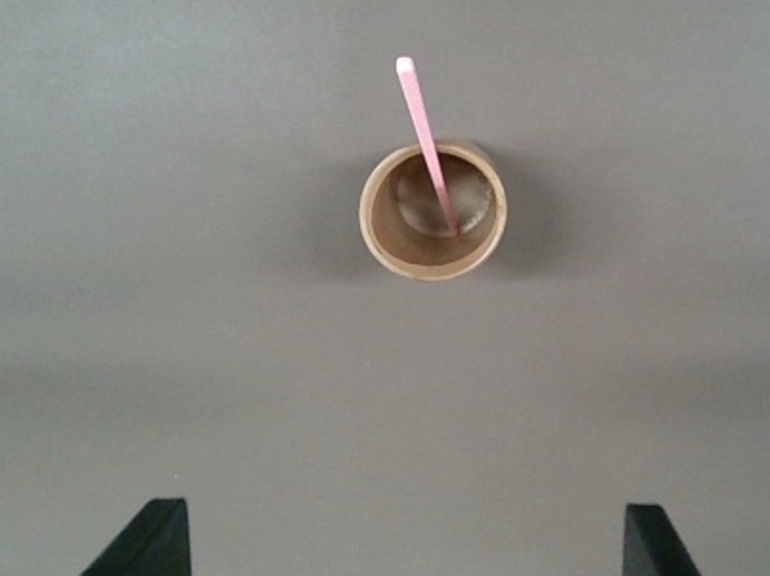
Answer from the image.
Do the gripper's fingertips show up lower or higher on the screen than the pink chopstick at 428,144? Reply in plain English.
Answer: The gripper's fingertips are lower in the picture.
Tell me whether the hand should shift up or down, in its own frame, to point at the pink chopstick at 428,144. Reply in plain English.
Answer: In the tool frame, the vertical direction toward the pink chopstick at 428,144 is up.
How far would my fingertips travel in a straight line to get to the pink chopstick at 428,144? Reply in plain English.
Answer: The distance from the fingertips to the pink chopstick at 428,144 is 25.3 centimeters.
